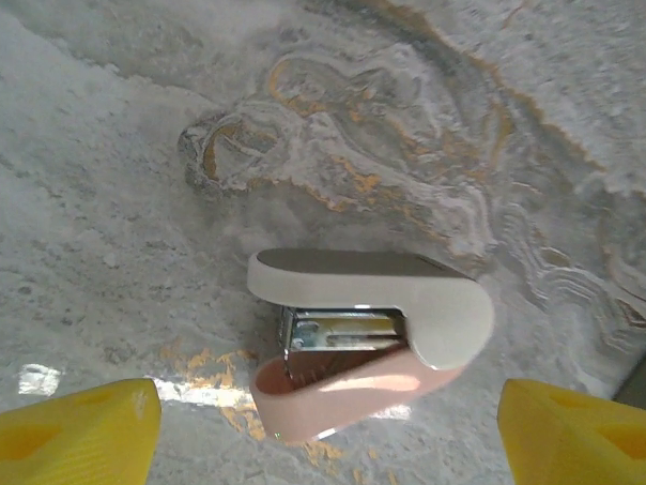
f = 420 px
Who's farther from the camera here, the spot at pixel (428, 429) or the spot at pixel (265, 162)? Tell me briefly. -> My answer is the spot at pixel (428, 429).
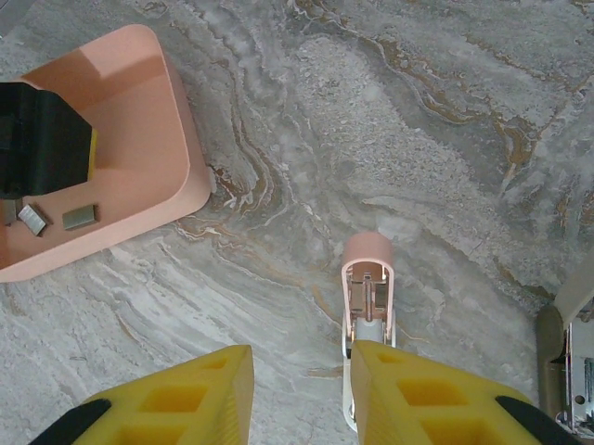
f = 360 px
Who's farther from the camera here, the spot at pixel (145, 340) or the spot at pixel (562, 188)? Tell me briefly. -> My answer is the spot at pixel (145, 340).
